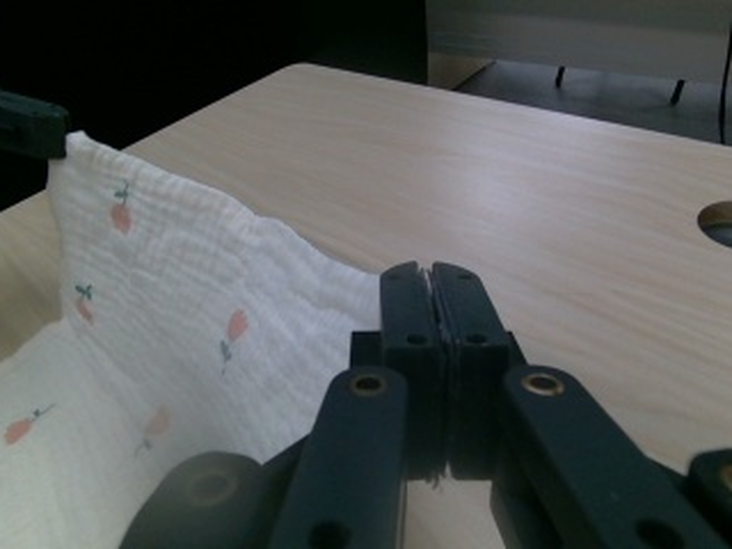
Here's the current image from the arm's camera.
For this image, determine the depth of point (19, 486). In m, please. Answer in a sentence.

Point (19, 486) sits 0.254 m from the camera.

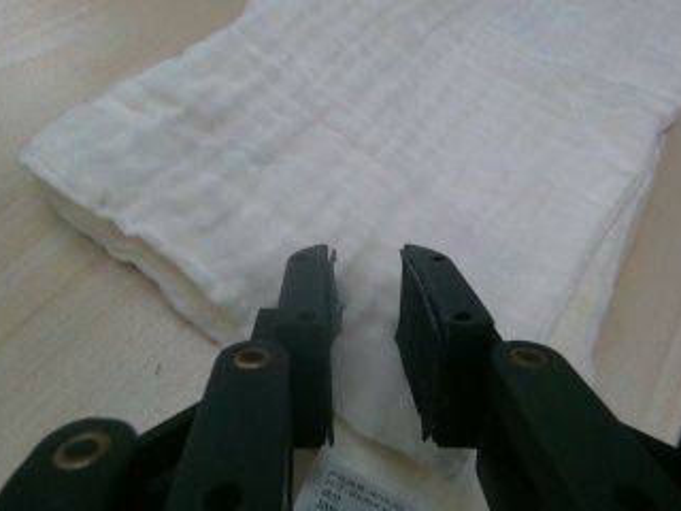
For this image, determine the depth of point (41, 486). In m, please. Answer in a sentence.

Point (41, 486) sits 0.048 m from the camera.

